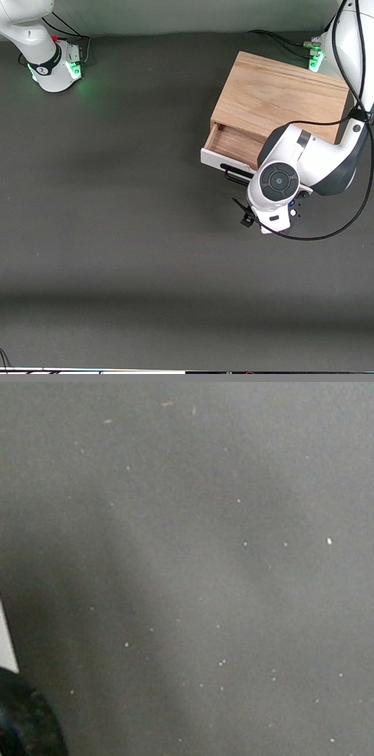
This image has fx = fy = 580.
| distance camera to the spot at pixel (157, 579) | 287 mm |
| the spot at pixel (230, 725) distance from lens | 287 mm |
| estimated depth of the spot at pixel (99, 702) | 308 mm |
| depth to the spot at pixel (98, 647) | 303 mm |
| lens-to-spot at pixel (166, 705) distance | 297 mm |
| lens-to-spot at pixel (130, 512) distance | 285 mm |
